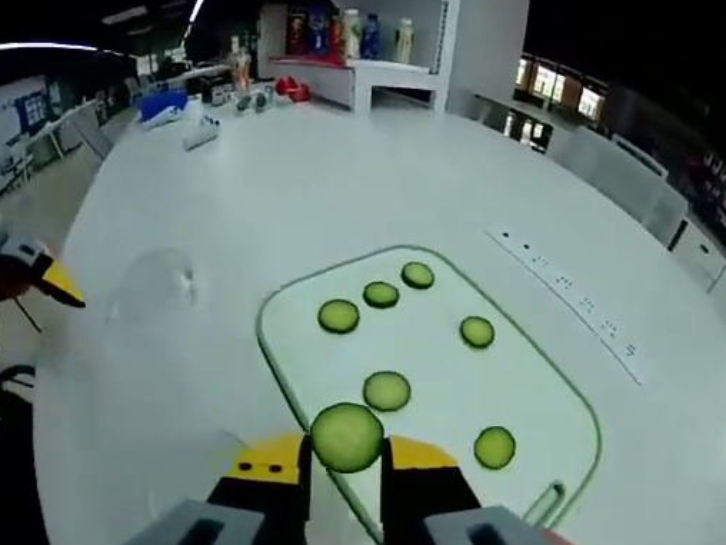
Estimate how far from the lens the pale green cutting board at pixel (543, 394) is. (in inches)
Maybe 8.1 inches.
Which one is deeper in the image, the white table at pixel (297, 176) or point (149, 279)?
I'd go with the white table at pixel (297, 176).
Camera distance of the faint petri dish at pixel (156, 288) in inches?
The camera is 10.1 inches from the faint petri dish at pixel (156, 288).
Tell me how much more distant point (213, 132) is than point (325, 524). (in inches)
It's 18.1 inches farther away.
Calculate the distance from point (207, 376) to the faint petri dish at pixel (156, 288). (in inches)
Roughly 5.0 inches.
i need the depth for the cucumber slice at pixel (347, 437)
(in inches)
Around 4.3 inches.
